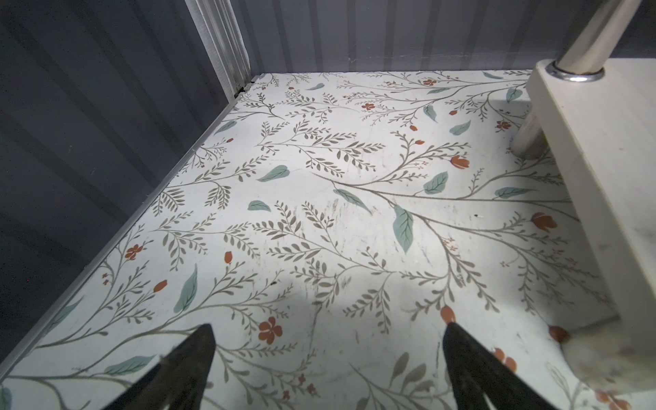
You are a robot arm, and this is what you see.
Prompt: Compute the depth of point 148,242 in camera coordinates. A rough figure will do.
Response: 0.20 m.

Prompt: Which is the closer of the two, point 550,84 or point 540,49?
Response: Point 550,84.

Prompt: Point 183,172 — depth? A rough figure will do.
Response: 0.25 m.

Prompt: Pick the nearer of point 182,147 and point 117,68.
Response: Point 117,68.

